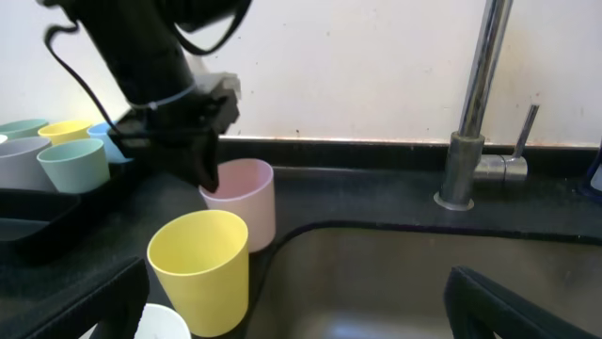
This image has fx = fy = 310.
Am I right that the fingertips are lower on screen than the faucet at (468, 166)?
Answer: yes
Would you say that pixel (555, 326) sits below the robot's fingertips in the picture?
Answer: yes
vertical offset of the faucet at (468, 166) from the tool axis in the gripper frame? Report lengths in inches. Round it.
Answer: 4 down
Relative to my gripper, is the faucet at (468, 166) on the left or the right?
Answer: right
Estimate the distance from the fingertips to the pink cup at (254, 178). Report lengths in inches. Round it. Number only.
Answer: 10
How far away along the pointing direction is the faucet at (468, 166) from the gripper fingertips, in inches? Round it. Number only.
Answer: 11
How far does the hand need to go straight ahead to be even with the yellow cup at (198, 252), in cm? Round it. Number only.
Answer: 13
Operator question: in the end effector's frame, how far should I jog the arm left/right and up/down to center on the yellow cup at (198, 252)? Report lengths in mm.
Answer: 92 to the left, 113 down
